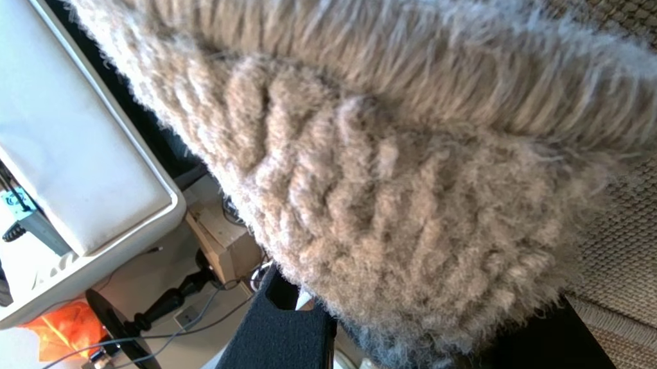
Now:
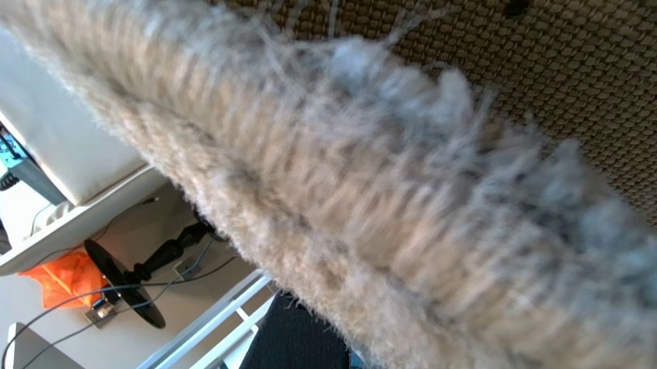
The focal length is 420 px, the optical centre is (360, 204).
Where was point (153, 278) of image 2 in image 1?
[153, 328]
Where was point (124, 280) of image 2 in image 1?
[124, 330]
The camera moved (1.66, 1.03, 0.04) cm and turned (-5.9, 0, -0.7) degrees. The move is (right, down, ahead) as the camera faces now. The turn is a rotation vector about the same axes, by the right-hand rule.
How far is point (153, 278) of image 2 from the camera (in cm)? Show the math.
In image 1: (153, 328)
Lens distortion: small
Corrected for the turn = (153, 328) rotated by (5.9, 0, 0.7) degrees = (157, 280)
Disparity in x = 157 - 153 = 4 px, too small to triangulate
Depth by eye: about 153.5 cm
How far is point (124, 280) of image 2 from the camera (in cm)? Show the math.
In image 1: (124, 330)
Lens distortion: small
Corrected for the turn = (124, 330) rotated by (5.9, 0, 0.7) degrees = (129, 281)
Disparity in x = 129 - 124 = 5 px, too small to triangulate
Depth by eye: about 143.8 cm
